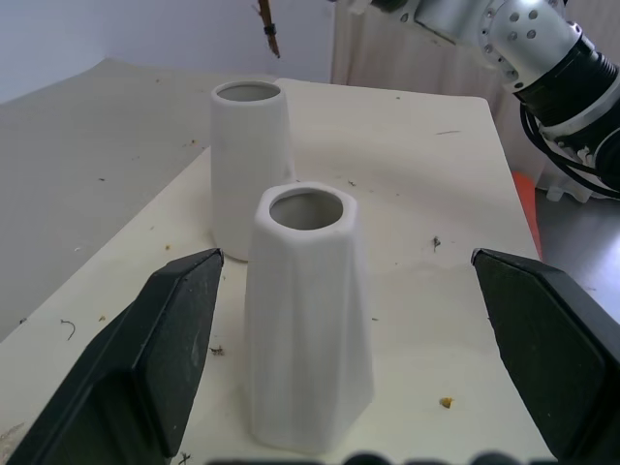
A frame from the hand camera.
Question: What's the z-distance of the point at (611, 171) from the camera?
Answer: 11.3 inches.

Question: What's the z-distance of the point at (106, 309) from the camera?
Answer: 11.2 inches.

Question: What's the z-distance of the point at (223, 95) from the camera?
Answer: 11.1 inches.

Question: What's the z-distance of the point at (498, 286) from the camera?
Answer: 3.6 inches.

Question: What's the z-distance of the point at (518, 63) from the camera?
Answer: 10.8 inches.

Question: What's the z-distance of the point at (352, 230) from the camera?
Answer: 5.7 inches.

